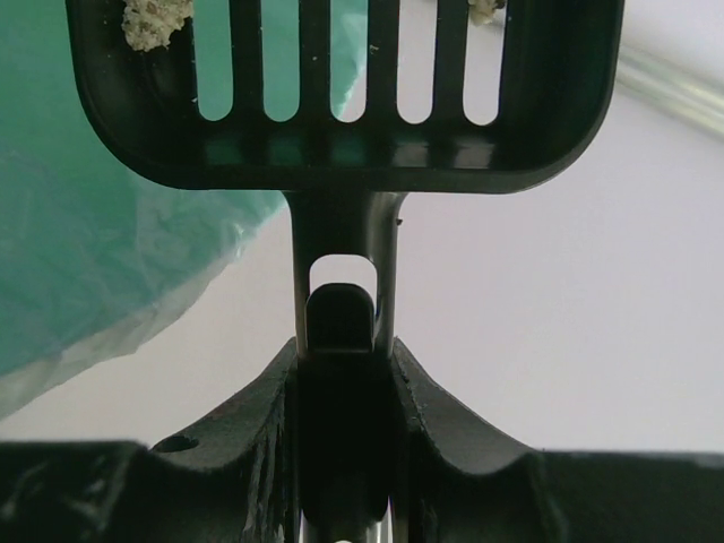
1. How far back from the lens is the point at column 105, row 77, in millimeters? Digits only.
97
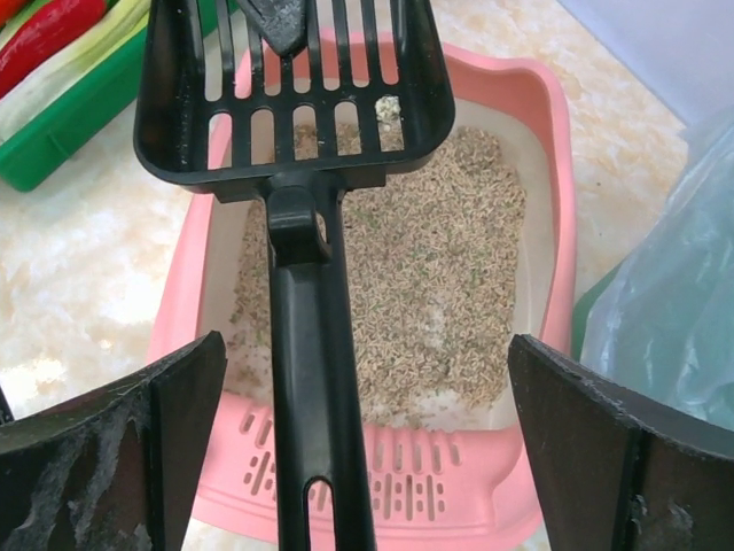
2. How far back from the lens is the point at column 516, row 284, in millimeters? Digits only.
431
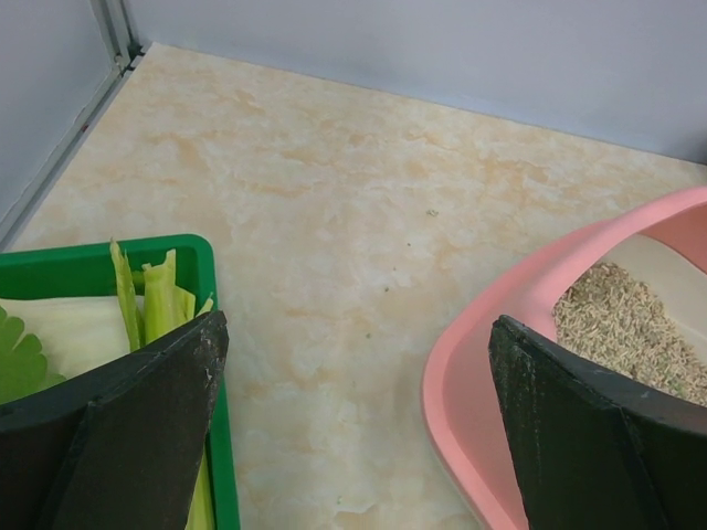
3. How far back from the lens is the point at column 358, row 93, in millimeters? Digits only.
562
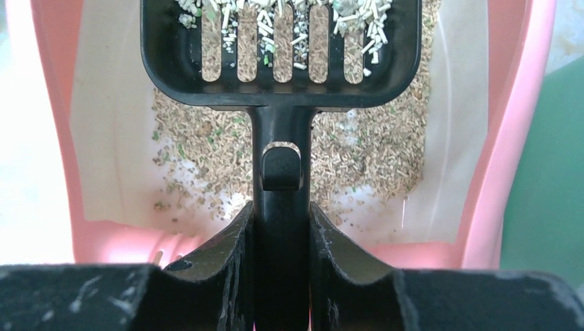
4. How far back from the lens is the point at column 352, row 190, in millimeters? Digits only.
256
